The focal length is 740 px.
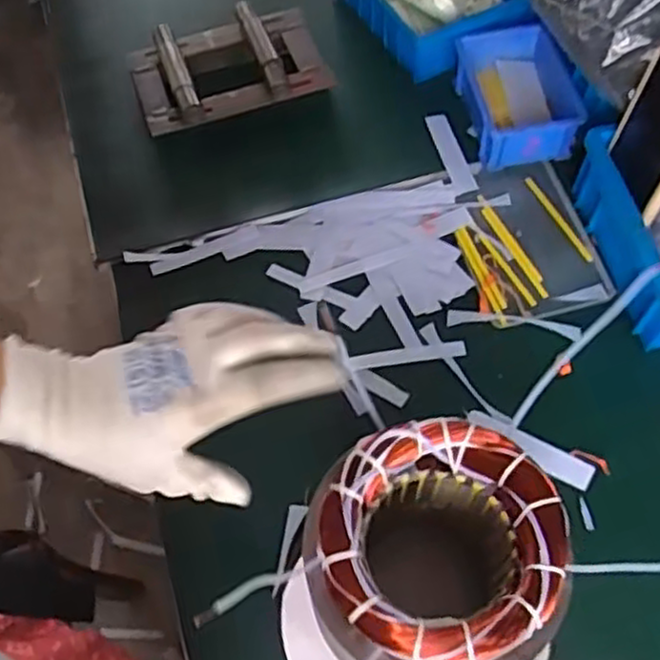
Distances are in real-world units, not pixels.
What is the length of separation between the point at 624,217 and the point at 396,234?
0.683 ft

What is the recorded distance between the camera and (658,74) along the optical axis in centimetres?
62.7

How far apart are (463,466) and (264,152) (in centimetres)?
45.2

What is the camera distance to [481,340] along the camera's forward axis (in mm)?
675

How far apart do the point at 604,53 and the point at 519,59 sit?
5.89 inches

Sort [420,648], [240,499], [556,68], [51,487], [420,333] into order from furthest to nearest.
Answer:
1. [51,487]
2. [556,68]
3. [420,333]
4. [240,499]
5. [420,648]

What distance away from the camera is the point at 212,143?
2.560ft

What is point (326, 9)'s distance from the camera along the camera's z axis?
0.892 metres

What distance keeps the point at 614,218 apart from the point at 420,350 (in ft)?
0.713

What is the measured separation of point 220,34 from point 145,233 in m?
0.259

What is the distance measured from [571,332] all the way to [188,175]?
0.406 meters

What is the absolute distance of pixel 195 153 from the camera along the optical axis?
0.774m

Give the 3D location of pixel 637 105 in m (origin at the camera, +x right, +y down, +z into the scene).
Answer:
(0.266, -0.194, 0.654)

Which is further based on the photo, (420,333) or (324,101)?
(324,101)

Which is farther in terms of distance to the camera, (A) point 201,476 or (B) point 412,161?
(B) point 412,161

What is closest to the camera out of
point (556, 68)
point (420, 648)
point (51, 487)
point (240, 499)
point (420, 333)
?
point (420, 648)

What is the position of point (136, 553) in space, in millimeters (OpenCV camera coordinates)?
(-358, 415, 1355)

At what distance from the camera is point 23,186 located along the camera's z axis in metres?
1.804

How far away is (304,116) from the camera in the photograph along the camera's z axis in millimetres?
794

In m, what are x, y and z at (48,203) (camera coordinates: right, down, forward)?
(-0.668, -0.299, 1.766)

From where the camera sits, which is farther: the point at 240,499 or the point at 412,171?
the point at 412,171

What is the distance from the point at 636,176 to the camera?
0.663 meters

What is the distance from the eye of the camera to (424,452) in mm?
438
